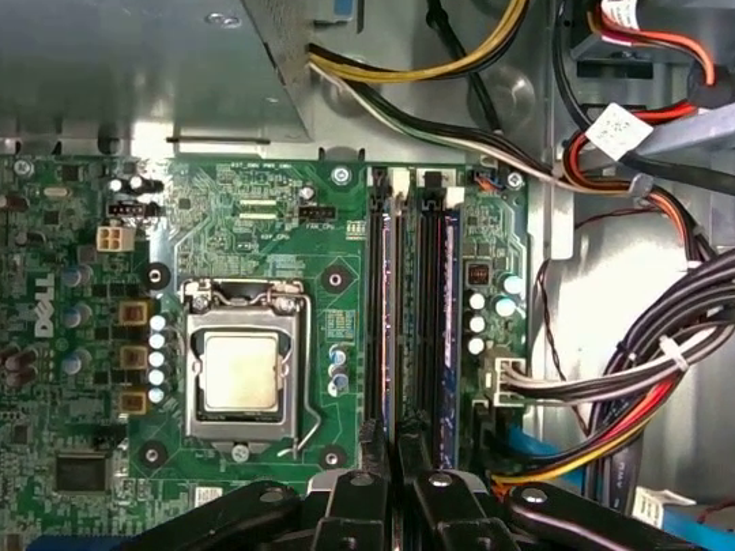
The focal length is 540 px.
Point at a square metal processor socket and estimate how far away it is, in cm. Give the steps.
Pixel: (240, 361)
Endpoints: (240, 332), (240, 410)
Span in the image = 410 - 332 = 78 px
Real span ≈ 3.2 cm
Distance from the camera = focal length * real span / span in the image = 540 * 3.2 / 78 = 22.2 cm
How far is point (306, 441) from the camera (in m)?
0.224
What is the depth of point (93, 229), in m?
0.224
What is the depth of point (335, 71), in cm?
20.9
